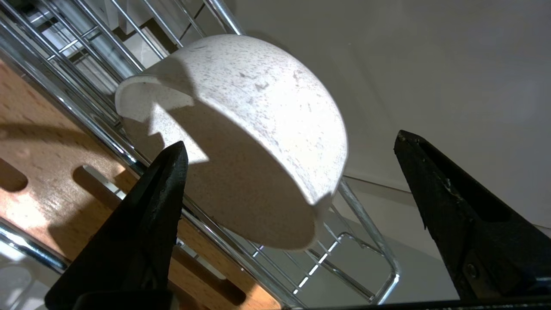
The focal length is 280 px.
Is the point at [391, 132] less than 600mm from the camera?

Yes

